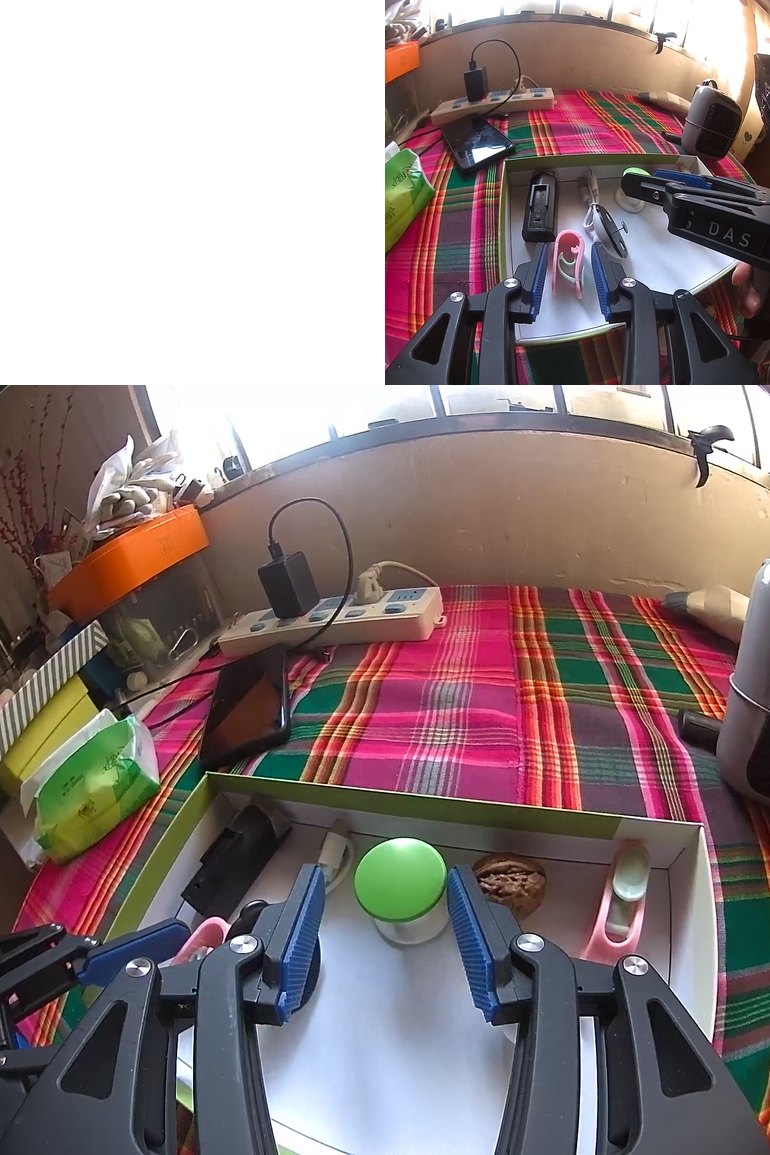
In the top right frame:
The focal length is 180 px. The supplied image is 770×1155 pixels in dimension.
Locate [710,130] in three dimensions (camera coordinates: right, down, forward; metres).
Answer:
(0.221, -0.106, 0.232)

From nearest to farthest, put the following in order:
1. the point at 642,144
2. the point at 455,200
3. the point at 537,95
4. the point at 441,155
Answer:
the point at 455,200 < the point at 441,155 < the point at 642,144 < the point at 537,95

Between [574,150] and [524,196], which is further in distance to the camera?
[574,150]

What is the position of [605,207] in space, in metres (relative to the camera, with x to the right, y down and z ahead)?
(0.027, 0.014, 0.176)

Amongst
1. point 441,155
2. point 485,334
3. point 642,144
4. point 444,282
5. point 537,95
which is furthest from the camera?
point 537,95

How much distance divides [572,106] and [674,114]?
291 mm

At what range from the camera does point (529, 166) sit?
16.6 centimetres

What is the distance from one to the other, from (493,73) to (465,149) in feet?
0.998

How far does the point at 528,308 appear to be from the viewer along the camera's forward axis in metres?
0.064

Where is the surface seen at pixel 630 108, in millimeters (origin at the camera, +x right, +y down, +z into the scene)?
(129, -204, 394)

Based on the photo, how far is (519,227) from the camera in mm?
149

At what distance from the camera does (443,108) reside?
0.880ft

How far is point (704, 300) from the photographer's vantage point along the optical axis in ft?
0.390

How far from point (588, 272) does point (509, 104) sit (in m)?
0.305

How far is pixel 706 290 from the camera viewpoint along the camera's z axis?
0.411 ft

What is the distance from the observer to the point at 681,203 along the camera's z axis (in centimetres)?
7.6

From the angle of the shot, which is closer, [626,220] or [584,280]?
[584,280]

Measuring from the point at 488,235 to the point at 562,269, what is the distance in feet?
0.237

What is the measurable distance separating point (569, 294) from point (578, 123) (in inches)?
9.97

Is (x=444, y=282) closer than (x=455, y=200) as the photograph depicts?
Yes

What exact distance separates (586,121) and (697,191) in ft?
0.840

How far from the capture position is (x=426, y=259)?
0.113 meters

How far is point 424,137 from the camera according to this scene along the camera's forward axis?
0.782 ft
